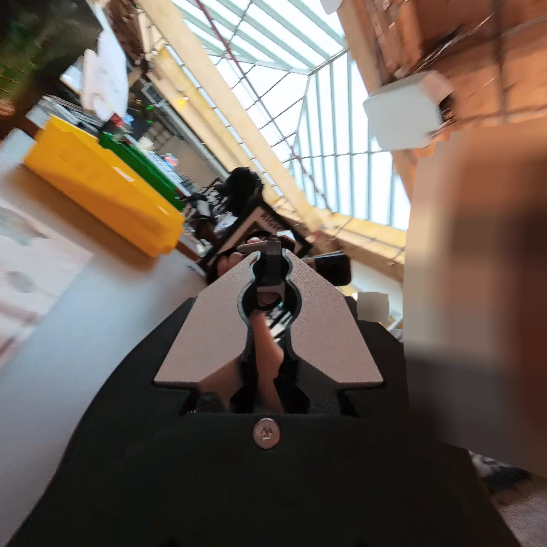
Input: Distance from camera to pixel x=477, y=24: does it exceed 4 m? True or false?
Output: False.
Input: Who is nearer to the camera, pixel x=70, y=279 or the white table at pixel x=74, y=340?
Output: Looks like the white table at pixel x=74, y=340.
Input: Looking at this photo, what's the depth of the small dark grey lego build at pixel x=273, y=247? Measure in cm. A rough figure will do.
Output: About 14 cm from the camera.
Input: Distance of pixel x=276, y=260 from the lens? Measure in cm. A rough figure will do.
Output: Roughly 13 cm.
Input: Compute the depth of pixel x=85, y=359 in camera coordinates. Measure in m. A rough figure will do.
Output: Around 0.21 m.
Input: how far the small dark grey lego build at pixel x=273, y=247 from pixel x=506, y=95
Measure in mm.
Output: My estimate is 3092 mm.
